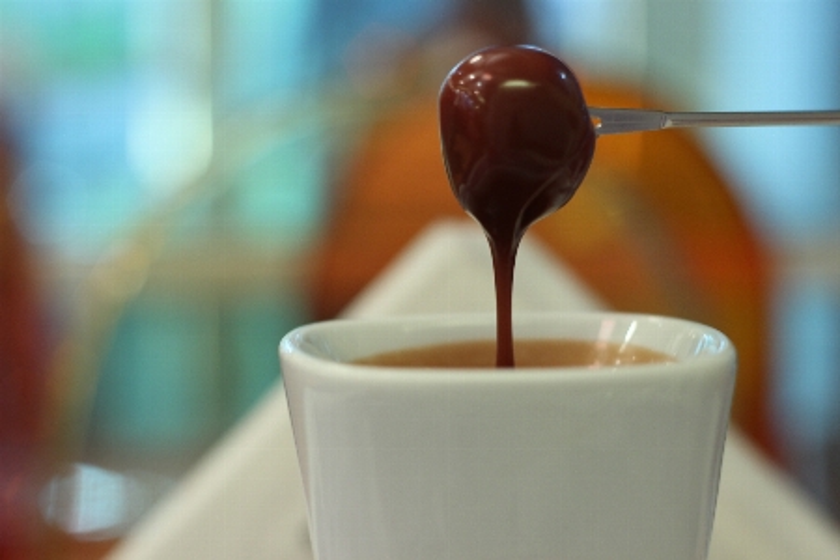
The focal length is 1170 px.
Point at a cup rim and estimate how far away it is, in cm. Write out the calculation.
Position in the image: (357, 372)
Opposite edges: (279, 350), (734, 350)
Apparent size = 734 - 279 = 455 px
Real size: about 7.0 cm
Depth = focal length * real size / apparent size = 1170 * 7.0 / 455 = 18.0 cm
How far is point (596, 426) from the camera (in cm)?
16.6
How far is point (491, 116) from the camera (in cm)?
19.0
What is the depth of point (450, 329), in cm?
22.1
